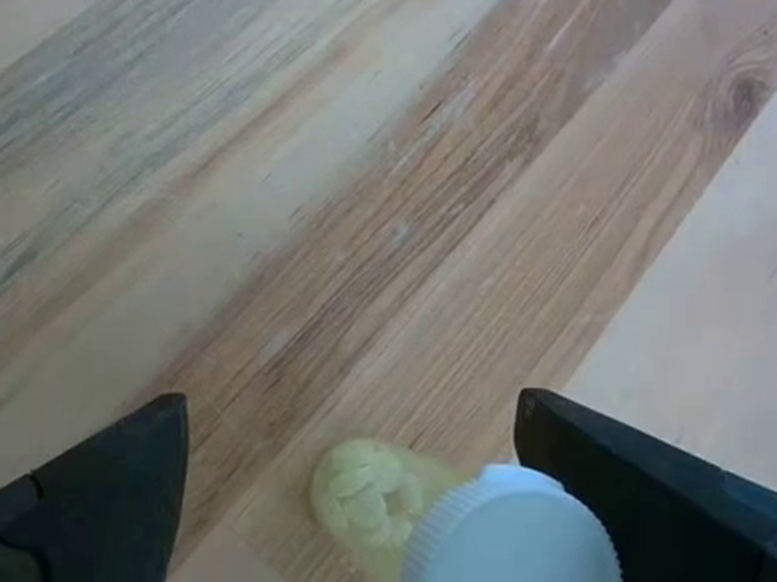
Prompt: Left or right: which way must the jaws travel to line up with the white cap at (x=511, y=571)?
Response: right

